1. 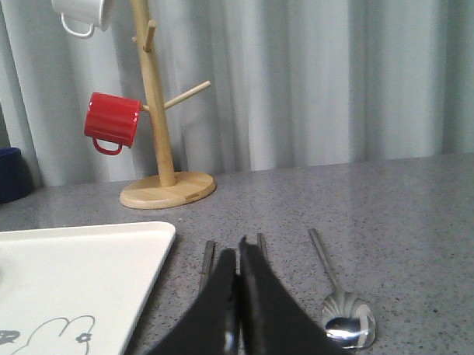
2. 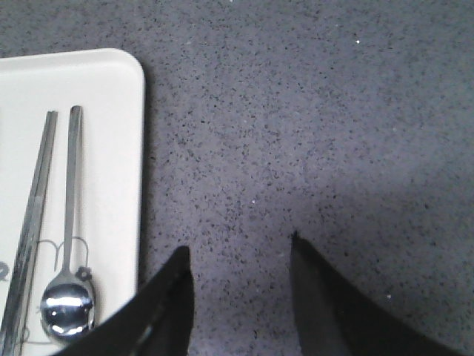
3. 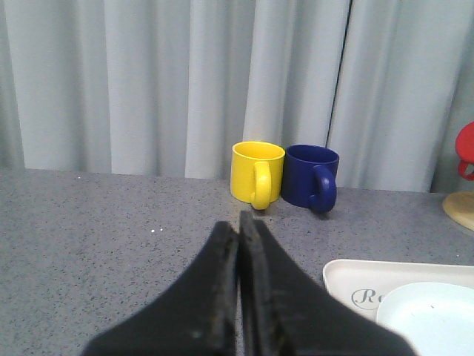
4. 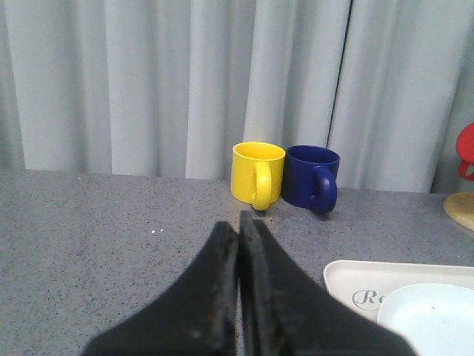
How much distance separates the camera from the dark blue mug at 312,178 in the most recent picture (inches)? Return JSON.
{"result_in": 22.7}
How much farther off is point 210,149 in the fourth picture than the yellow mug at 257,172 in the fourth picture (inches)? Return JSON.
{"result_in": 4.3}
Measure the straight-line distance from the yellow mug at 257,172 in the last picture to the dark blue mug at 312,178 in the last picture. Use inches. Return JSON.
{"result_in": 3.5}
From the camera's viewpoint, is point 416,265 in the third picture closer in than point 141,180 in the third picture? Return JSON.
{"result": true}
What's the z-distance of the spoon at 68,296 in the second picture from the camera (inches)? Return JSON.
{"result_in": 9.6}
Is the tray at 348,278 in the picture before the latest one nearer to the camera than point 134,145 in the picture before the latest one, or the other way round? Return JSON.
{"result": "tray at 348,278 in the picture before the latest one"}
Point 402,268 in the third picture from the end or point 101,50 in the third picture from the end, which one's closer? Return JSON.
{"result": "point 402,268 in the third picture from the end"}
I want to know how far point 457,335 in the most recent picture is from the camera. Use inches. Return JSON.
{"result_in": 14.3}
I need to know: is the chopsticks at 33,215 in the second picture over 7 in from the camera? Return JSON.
{"result": true}
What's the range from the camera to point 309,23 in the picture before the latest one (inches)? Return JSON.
{"result_in": 23.4}
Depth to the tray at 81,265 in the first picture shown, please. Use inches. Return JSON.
{"result_in": 15.8}
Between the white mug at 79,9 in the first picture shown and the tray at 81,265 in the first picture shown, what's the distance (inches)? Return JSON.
{"result_in": 12.9}
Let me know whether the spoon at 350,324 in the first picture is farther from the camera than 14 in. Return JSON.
{"result": false}
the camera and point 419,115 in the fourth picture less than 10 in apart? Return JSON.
{"result": false}
